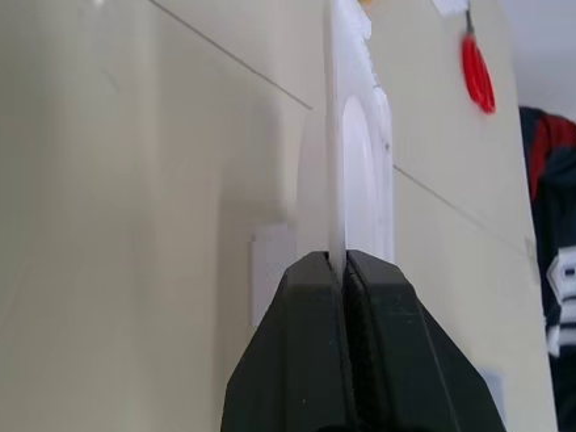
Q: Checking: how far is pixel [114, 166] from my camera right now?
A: 0.166 metres.
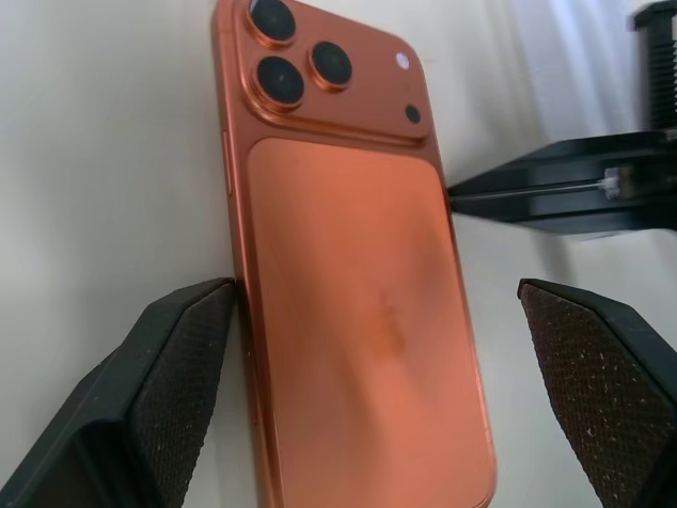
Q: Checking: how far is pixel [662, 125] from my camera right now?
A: 0.141 metres.
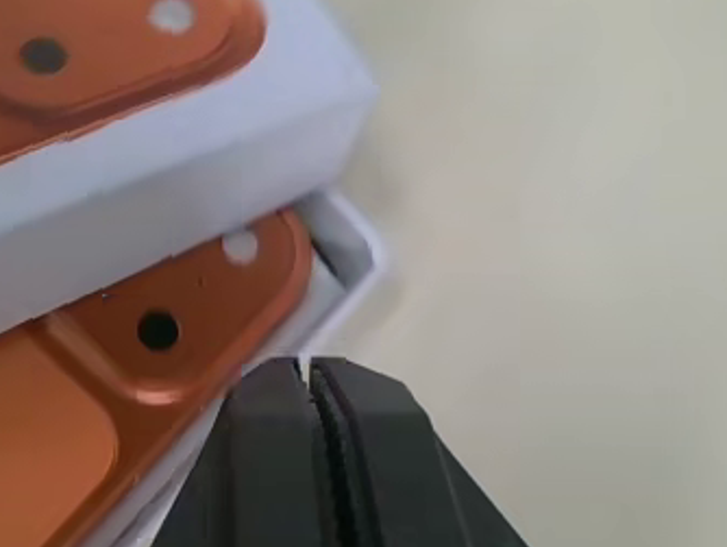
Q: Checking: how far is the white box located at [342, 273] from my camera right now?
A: 0.170 metres.
